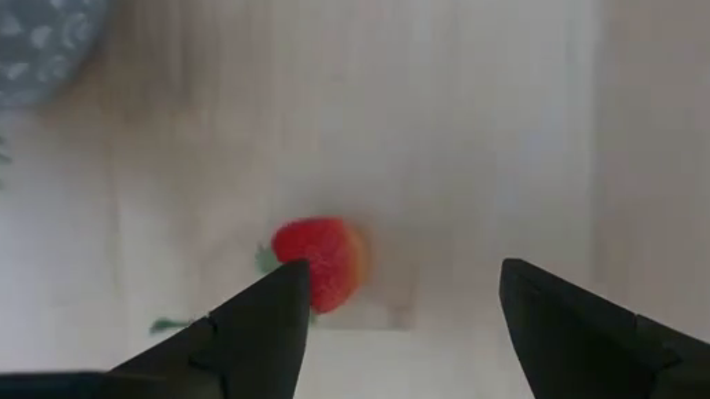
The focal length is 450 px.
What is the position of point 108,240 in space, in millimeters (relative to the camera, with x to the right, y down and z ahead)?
(-78, 13, 143)

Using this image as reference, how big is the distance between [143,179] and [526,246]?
0.11 meters

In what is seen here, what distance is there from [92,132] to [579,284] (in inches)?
5.89

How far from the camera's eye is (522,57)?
0.371 feet

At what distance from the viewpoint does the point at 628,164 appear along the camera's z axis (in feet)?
0.36

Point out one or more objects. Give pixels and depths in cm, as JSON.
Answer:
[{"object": "strawberry", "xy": [321, 259], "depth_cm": 11.6}]

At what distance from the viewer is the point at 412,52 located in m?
0.12

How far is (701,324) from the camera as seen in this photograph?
4.30 inches

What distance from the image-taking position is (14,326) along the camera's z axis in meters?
0.15

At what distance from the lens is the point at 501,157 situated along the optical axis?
0.381 feet

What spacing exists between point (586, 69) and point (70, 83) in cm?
15.0

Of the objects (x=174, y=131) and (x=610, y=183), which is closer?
(x=610, y=183)

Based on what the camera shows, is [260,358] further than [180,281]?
No

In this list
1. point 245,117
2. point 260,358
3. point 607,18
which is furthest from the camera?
point 245,117

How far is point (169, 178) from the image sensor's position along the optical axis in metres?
0.14

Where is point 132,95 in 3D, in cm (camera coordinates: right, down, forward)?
(-6.7, -3.1, 13.7)

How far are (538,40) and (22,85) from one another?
0.432 feet

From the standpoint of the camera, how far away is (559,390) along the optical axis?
0.257ft
